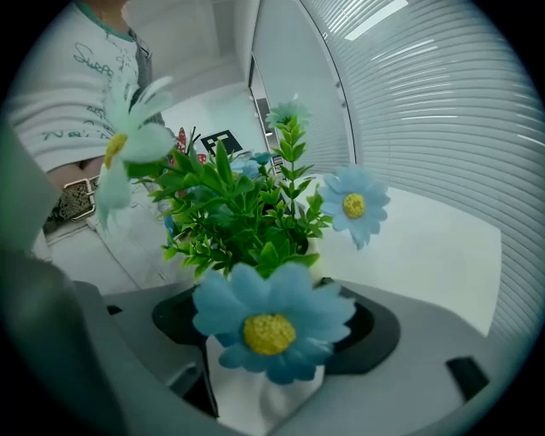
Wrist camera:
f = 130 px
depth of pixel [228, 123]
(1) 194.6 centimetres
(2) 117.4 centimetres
(1) 194.6 centimetres
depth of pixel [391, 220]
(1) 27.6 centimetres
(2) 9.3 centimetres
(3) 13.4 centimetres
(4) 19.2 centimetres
(4) 19.2 centimetres
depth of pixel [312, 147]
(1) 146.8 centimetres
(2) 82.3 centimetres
(2) 82.3 centimetres
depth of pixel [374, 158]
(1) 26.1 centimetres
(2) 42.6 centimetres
(2) 42.6 centimetres
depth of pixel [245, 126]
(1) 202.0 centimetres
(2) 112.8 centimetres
(1) 202.0 centimetres
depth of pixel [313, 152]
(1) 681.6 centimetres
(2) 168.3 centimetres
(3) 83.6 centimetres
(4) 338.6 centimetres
(3) 83.6 centimetres
